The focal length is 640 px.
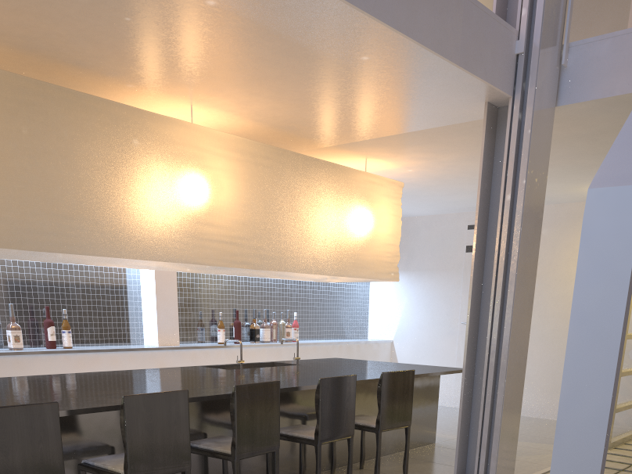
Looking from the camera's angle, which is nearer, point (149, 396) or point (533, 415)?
point (149, 396)

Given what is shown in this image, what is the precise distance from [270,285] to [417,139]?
167 cm

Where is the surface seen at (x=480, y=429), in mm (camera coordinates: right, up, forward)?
(558, -603, 2112)

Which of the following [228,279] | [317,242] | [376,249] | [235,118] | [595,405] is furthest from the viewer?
[228,279]

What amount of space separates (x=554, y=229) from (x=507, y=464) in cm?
221

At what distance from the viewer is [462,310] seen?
4.37 meters

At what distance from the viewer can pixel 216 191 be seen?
2.38 metres

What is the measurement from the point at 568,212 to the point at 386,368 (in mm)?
1702

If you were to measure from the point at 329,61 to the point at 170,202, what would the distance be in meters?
0.64

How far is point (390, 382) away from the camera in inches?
88.7

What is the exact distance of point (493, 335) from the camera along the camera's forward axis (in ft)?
6.99

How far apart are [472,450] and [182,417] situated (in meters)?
1.11

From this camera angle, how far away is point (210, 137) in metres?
2.38

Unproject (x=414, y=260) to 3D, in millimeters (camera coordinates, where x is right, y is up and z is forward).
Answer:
(671, -150, 4669)

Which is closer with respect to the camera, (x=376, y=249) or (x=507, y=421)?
(x=507, y=421)

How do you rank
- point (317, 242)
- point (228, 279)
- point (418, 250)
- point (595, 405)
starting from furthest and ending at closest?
point (418, 250) → point (228, 279) → point (317, 242) → point (595, 405)

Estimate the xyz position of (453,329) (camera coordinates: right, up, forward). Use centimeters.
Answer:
(91, -57, 440)

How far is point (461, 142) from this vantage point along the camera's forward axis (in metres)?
2.76

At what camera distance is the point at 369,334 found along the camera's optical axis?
4.85 meters

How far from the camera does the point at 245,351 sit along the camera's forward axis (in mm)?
3664

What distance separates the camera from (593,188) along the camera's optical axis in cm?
29

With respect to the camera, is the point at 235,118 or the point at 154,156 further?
the point at 235,118

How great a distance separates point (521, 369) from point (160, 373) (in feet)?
4.31
